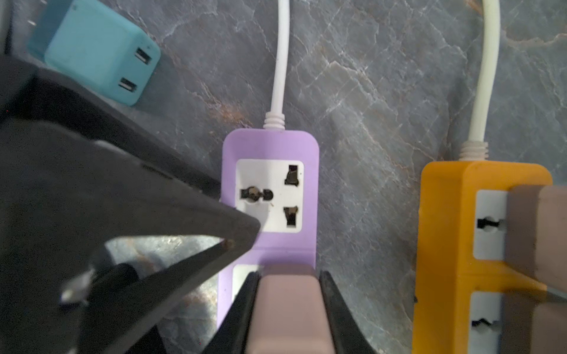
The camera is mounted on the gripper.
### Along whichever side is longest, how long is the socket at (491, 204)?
0.03 metres

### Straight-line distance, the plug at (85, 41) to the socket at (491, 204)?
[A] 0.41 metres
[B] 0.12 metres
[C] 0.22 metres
C

